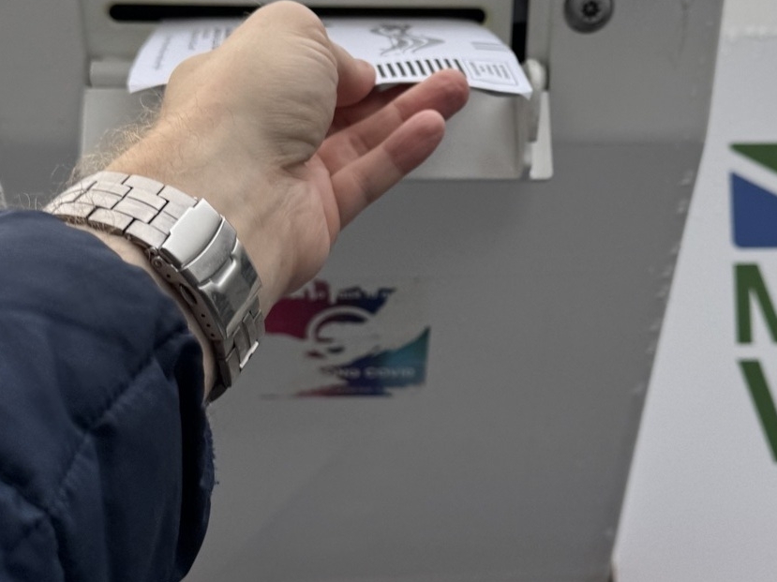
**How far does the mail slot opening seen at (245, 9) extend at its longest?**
247 mm

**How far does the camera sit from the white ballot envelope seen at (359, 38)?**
916 mm

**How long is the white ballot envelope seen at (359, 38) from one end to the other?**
234 mm

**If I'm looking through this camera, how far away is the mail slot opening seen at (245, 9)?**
952 mm

